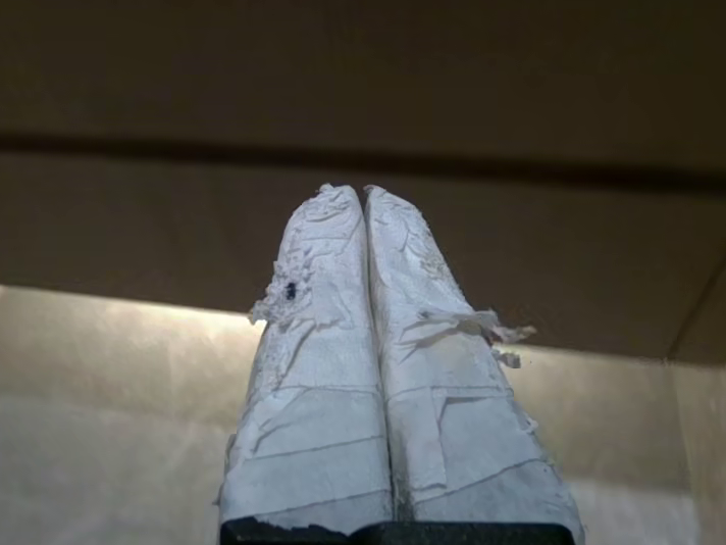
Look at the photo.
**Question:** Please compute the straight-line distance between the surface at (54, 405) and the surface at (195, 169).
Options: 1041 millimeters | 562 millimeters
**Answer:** 562 millimeters

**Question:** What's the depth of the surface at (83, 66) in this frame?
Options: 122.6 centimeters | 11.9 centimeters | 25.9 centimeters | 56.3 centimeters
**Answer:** 56.3 centimeters

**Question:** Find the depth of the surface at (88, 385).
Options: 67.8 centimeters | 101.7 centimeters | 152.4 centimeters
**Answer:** 101.7 centimeters

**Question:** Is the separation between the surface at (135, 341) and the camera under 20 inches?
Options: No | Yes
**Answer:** No

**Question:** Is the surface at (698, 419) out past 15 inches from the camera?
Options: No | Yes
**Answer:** Yes

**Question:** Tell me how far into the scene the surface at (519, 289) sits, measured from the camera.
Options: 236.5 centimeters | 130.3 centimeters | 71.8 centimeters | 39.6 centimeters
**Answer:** 71.8 centimeters

